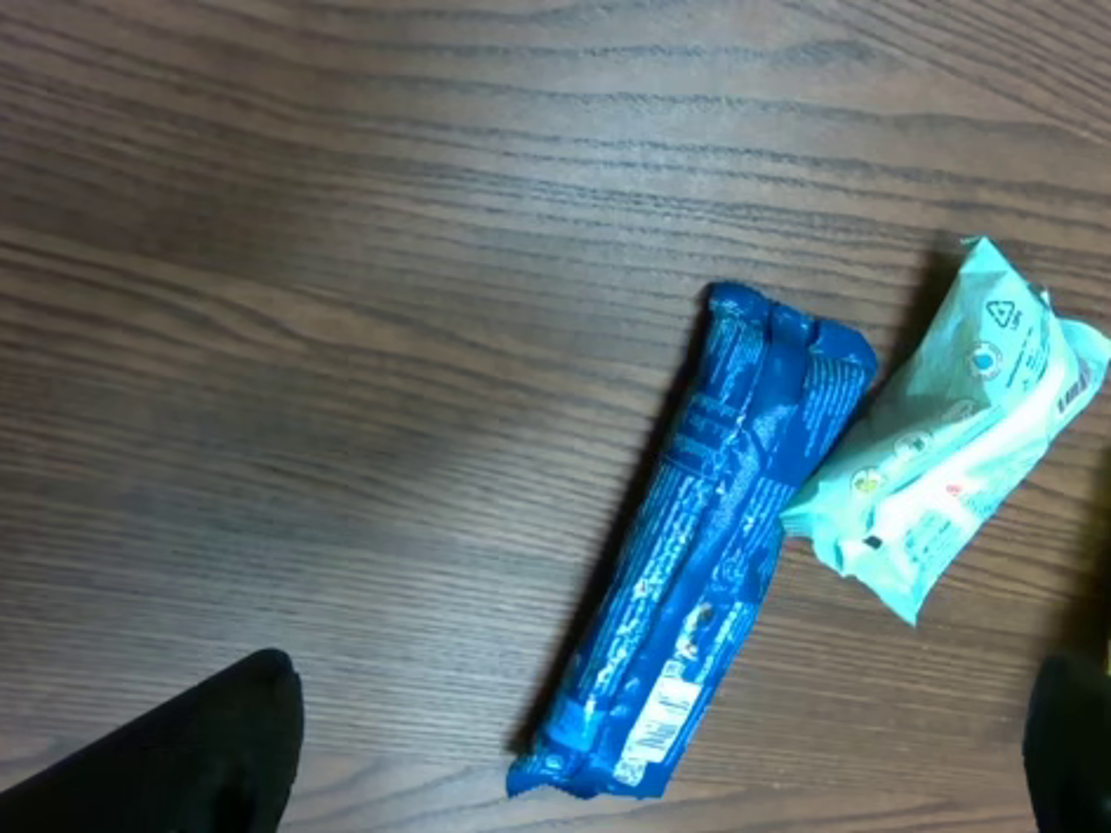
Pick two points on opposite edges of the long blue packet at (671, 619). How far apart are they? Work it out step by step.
Actual size ≈ 18.5 cm
Opposite edges: (600, 791), (800, 313)
Size in the image = sqrt((800 - 600)^2 + (791 - 313)^2) = 518 px
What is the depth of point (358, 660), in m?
0.264
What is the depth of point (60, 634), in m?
0.237
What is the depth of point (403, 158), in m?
0.220
